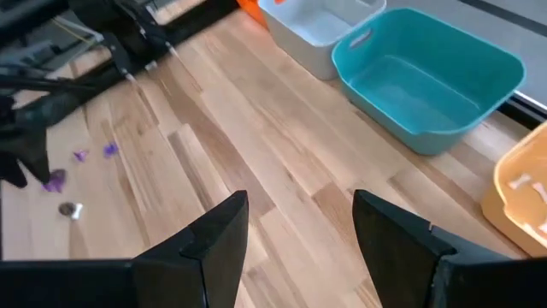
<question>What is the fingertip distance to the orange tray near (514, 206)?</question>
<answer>32.8 cm</answer>
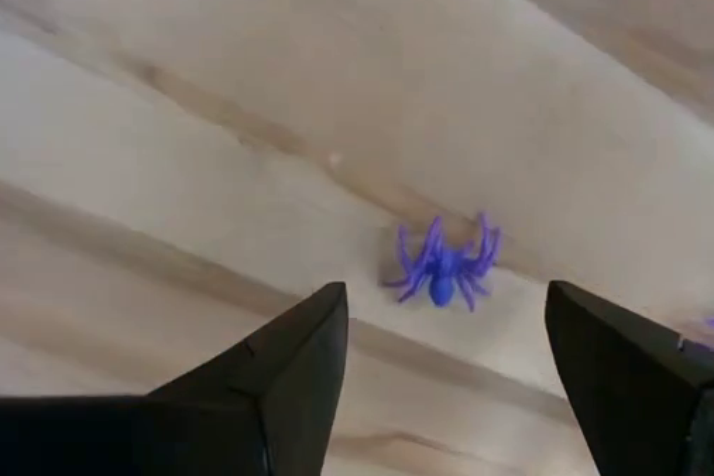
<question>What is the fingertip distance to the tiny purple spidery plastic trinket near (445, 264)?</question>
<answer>0.9 cm</answer>
